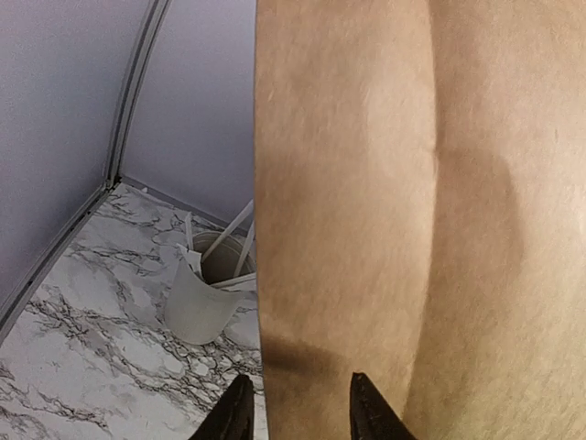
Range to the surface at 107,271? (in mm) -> 453 millimeters
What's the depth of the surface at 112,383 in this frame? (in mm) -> 335 millimeters
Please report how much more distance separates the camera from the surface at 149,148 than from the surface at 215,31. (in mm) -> 139 millimeters
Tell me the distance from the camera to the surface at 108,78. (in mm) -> 442 millimeters
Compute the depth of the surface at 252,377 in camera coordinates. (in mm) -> 456 millimeters
